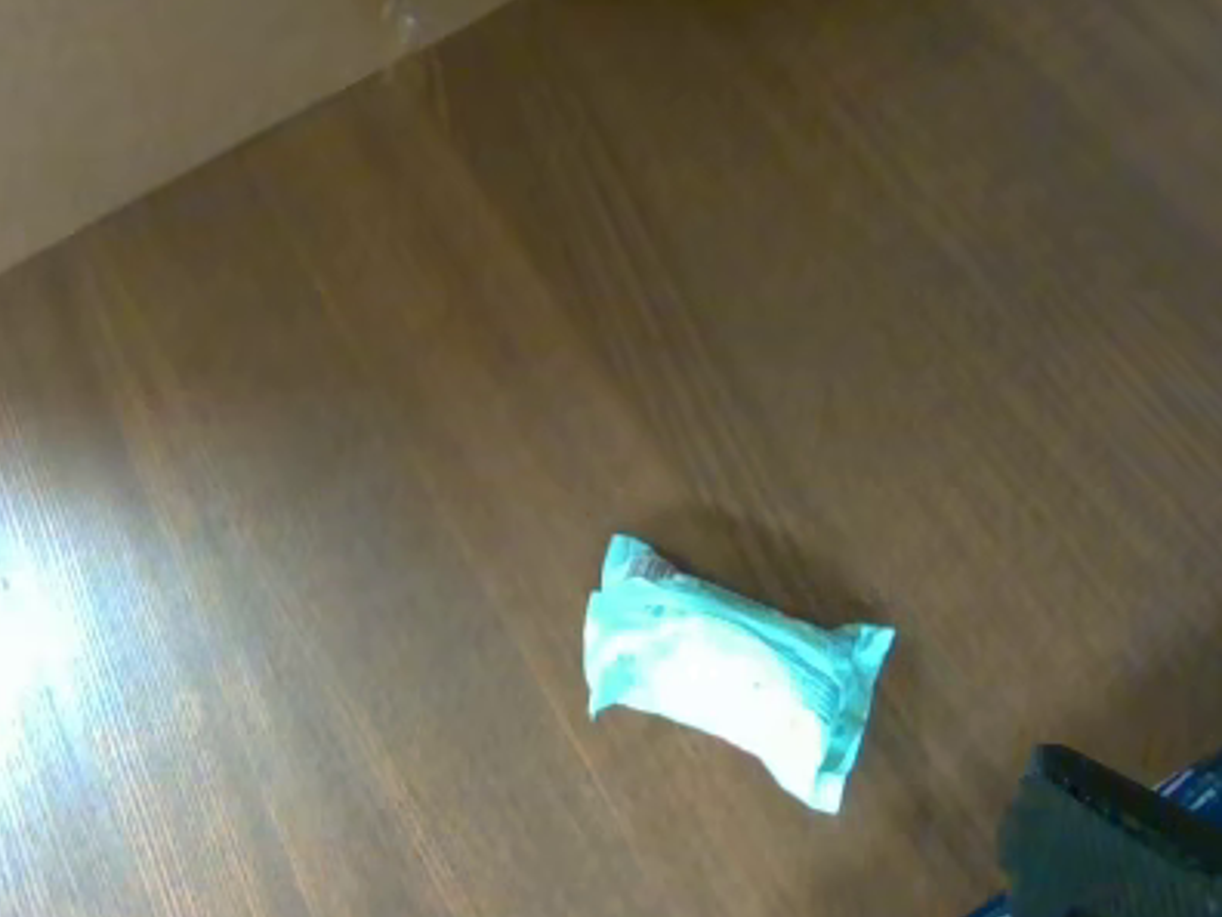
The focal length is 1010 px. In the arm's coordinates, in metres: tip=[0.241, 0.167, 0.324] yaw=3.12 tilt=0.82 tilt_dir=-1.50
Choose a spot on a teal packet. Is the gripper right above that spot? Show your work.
Teal packet: at (708, 662)
Going straight down, the gripper lands at: (596, 824)
Gap right in the image ~ 0.045 m
Gap up in the image ~ 0.060 m
Image right, in the arm's axes = (cos(yaw), sin(yaw)) = (cos(3.12), sin(3.12)) = (-1.000, 0.022)
Image up, in the arm's axes = (-sin(yaw), cos(yaw)) = (-0.022, -1.000)
Move = gap right * image right + gap up * image up = 0.045 * (-1.000, 0.022) + 0.060 * (-0.022, -1.000) = (-0.046, -0.059) m
New position = tip + move = (0.241, 0.167) + (-0.046, -0.059) = (0.195, 0.108) m
Distance to move = sqrt((-0.046)**2 + (-0.059)**2) = 0.075 m
Lined up (within 0.02 m)? 0.075 >= 0.02, so no
